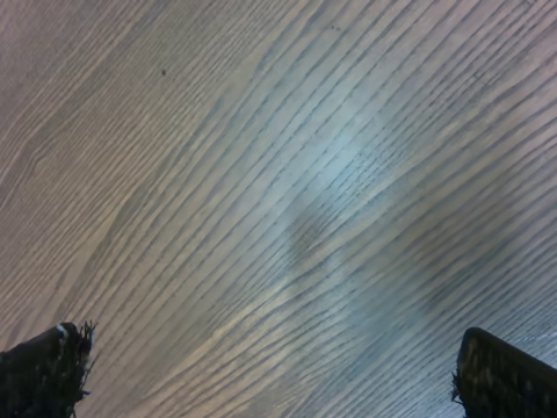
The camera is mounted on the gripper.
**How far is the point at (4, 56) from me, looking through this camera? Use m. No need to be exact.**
0.32 m.

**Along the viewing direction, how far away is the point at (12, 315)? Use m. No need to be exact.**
0.33 m.

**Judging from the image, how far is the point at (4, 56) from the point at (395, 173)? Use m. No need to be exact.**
0.34 m.

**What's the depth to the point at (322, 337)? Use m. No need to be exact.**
0.25 m.

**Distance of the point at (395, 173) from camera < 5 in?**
No.

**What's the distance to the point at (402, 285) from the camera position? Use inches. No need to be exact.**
9 in.

